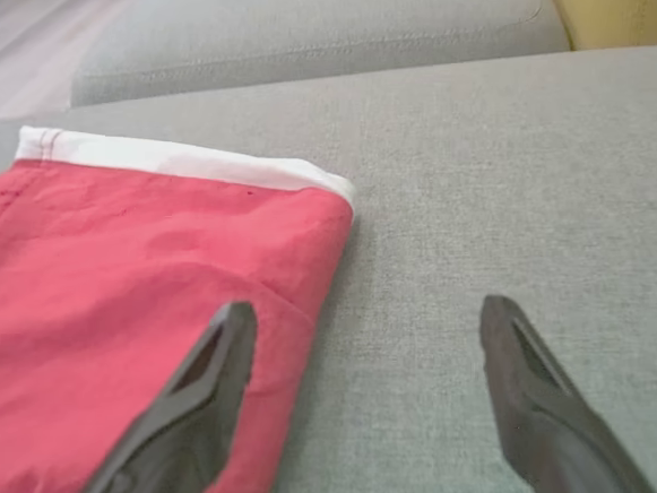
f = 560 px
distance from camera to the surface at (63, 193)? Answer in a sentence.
In this image, the depth of the surface at (63, 193) is roughly 9.4 in.

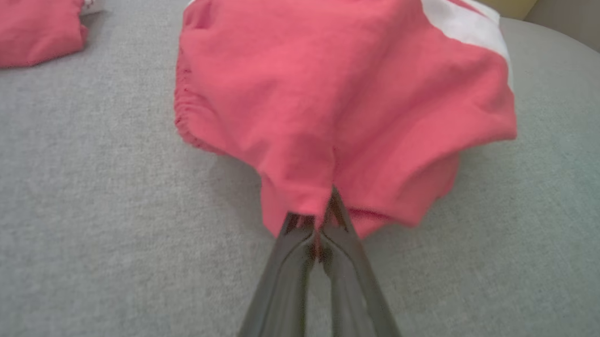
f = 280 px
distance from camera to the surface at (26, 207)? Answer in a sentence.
In this image, the depth of the surface at (26, 207) is roughly 4.7 in.

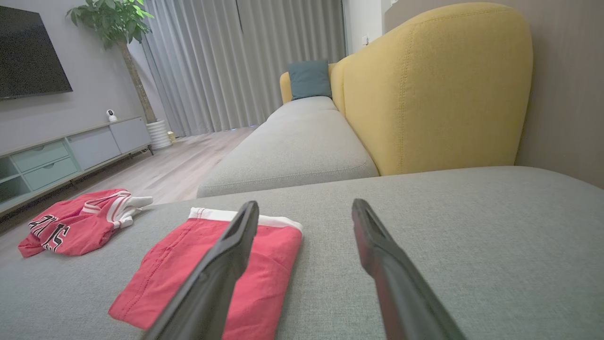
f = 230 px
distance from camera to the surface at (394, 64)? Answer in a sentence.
In this image, the depth of the surface at (394, 64) is roughly 20.7 in.

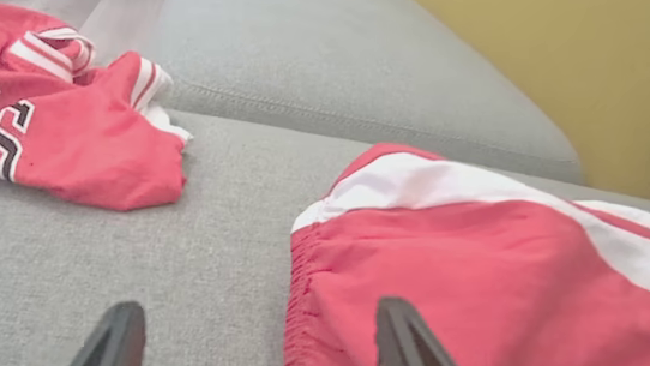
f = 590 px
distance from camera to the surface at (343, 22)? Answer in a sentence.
In this image, the depth of the surface at (343, 22) is roughly 35.4 in.

